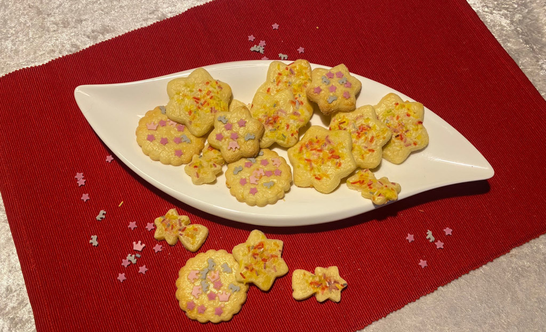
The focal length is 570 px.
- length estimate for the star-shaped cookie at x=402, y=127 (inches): 2.2
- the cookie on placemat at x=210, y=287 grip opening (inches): 2.5
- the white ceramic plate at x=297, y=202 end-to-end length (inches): 14.1
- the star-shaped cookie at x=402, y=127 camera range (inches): 19.7
